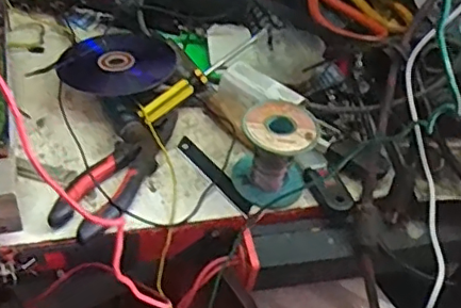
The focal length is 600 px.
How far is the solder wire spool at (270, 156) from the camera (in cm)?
50.0
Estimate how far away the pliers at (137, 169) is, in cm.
51.2
